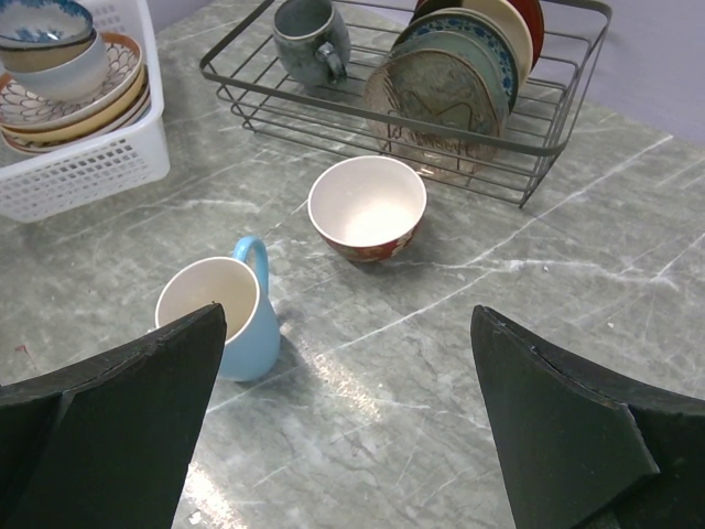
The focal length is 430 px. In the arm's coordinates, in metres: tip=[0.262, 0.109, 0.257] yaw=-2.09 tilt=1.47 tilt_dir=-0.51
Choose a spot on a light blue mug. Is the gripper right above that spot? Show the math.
Light blue mug: at (221, 280)
Going straight down, the gripper lands at: (388, 453)
Offset right in the image ~ -0.132 m
Offset up in the image ~ 0.123 m
Image right, in the arm's axes = (cos(yaw), sin(yaw)) = (cos(-2.09), sin(-2.09)) = (-0.496, -0.868)
Image up, in the arm's axes = (-sin(yaw), cos(yaw)) = (0.868, -0.496)
Move = offset right * image right + offset up * image up = -0.132 * (-0.496, -0.868) + 0.123 * (0.868, -0.496) = (0.172, 0.054) m
Goal = tip + move = (0.262, 0.109) + (0.172, 0.054) = (0.434, 0.163) m
Distance to move = sqrt(0.172**2 + 0.054**2) = 0.180 m
Lined up (within 0.02 m)? 0.180 >= 0.02, so no
